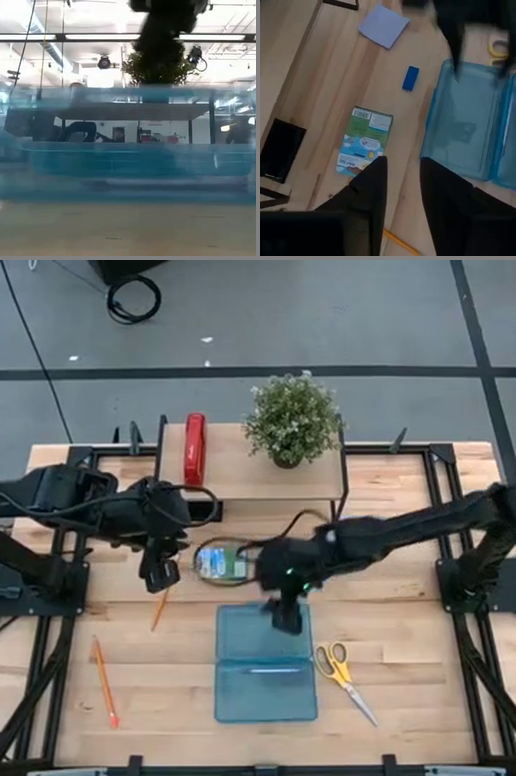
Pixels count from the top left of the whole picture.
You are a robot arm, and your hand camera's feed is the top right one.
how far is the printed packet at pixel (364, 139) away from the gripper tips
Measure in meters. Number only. 0.282
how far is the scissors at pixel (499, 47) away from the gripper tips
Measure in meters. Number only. 0.441
